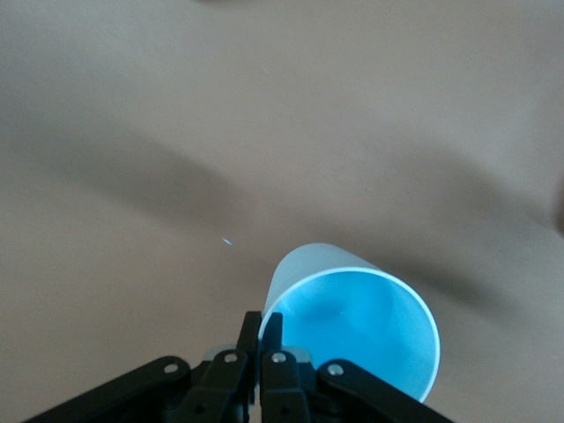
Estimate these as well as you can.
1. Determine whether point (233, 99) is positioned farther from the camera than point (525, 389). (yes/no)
no
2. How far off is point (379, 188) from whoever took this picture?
40 centimeters
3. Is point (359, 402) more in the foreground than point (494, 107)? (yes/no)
yes
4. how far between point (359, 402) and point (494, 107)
40 centimeters
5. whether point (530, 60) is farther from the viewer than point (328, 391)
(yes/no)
yes
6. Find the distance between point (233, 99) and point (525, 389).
57 centimeters
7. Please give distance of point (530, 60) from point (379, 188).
22 centimeters
